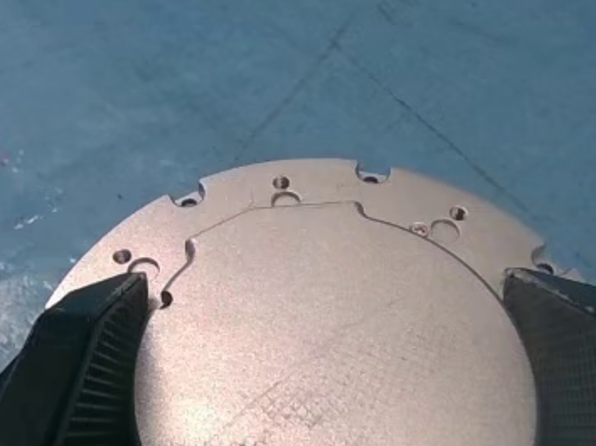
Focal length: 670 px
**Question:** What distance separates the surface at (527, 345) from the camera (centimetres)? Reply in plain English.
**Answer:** I'd estimate 9.9 cm.

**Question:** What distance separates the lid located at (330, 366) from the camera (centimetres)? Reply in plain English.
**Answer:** I'd estimate 9.4 cm.

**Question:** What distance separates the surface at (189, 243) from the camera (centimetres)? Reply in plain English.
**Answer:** I'd estimate 10.9 cm.

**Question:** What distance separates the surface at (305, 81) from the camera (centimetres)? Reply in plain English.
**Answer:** I'd estimate 21.7 cm.

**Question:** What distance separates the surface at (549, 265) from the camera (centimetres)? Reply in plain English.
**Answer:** I'd estimate 11.2 cm.

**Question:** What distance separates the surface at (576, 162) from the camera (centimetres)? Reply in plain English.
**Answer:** I'd estimate 19.7 cm.

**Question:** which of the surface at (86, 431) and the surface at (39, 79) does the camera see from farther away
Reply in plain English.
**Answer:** My answer is the surface at (39, 79).

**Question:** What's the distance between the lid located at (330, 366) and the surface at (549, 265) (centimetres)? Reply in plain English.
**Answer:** Looks like 4.3 cm.

